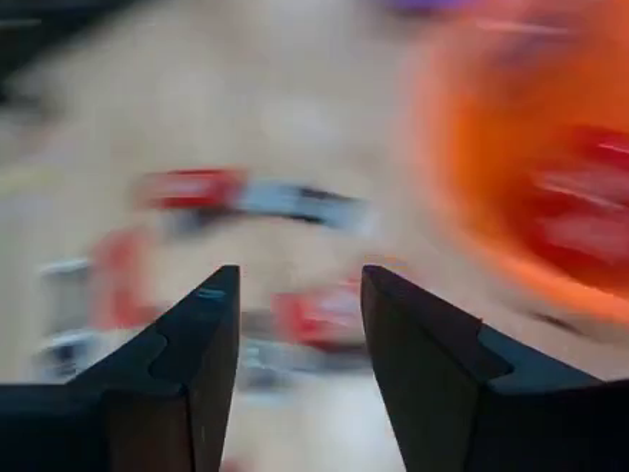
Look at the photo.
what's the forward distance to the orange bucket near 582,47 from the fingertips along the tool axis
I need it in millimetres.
161

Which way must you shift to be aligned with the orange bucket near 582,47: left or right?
right

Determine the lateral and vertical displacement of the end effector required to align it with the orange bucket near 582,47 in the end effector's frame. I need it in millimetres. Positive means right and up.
[153, 51]

